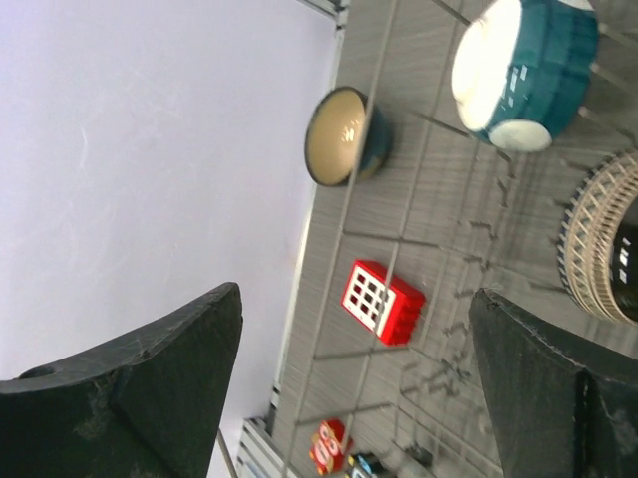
my fingertips and the teal-and-white bowl at x=528, y=44, less than 15 cm apart? Answer: no
Suppose you drive the end effector forward by 10 cm. Would you still come up short of the dish rack at x=452, y=218? Answer: yes
L/R offset to the dish rack at x=452, y=218 from the tips in centimeters? Tell me briefly. Answer: Around 9.9 cm to the right.
